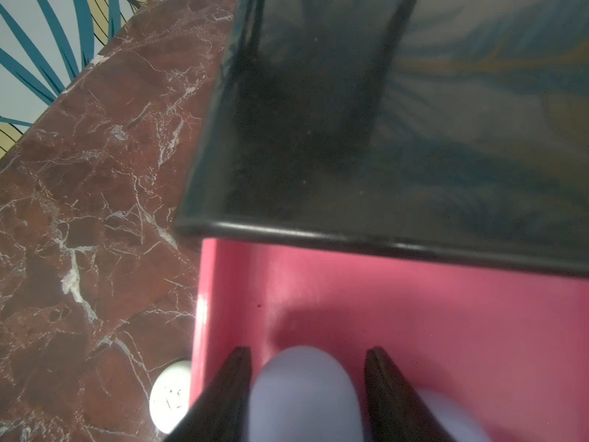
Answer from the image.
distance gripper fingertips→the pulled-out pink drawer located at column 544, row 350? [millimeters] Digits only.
94

